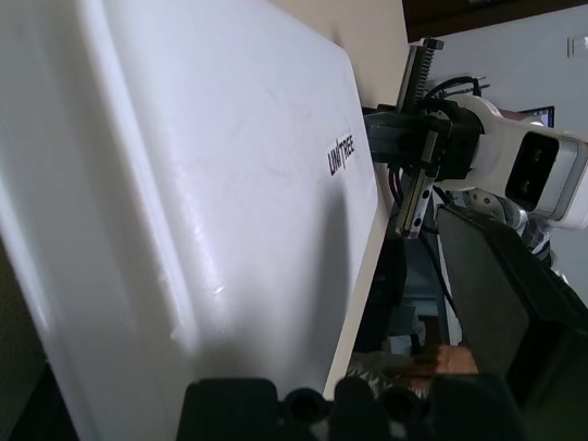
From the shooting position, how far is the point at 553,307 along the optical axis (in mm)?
79

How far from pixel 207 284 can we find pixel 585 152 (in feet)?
0.76

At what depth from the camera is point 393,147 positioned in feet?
0.90

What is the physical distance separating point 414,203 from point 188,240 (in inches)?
9.50

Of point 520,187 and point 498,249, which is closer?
point 498,249

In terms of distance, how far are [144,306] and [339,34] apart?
0.983 ft

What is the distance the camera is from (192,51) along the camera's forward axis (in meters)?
0.07

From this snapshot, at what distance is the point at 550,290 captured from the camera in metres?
0.08

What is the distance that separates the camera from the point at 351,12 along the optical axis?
0.36 metres

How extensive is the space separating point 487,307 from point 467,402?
0.04m

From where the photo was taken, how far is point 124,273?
65mm

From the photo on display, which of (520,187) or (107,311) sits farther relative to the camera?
(520,187)

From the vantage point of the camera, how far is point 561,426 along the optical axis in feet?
0.24

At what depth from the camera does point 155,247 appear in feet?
0.21

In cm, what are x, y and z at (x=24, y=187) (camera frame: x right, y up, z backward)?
(-4.1, 0.5, -6.4)

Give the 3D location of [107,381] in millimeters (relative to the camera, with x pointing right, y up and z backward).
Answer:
(-31, -27, -71)

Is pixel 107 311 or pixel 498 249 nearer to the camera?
pixel 107 311

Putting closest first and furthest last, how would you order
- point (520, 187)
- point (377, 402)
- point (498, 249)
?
point (377, 402), point (498, 249), point (520, 187)

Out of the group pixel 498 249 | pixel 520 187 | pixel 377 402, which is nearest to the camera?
pixel 377 402

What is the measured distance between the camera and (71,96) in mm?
59

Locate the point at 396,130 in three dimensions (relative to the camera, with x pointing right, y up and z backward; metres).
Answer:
(0.064, 0.056, -0.270)

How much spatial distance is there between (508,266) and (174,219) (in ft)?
0.22

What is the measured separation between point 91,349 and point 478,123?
265 mm
